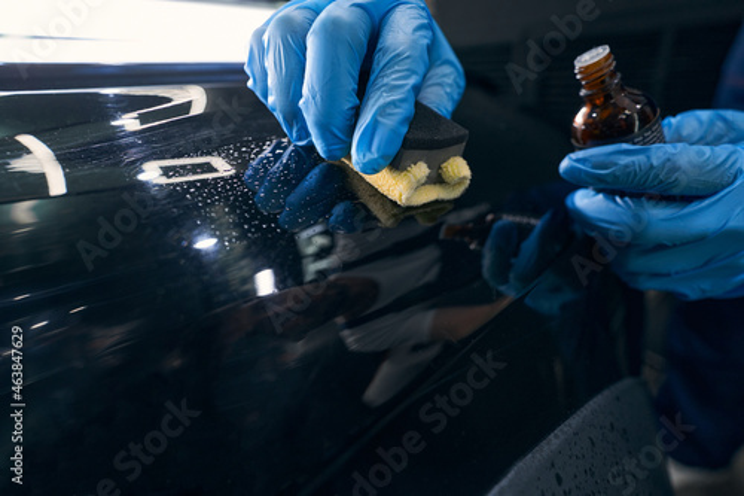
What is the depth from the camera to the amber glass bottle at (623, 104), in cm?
33.3
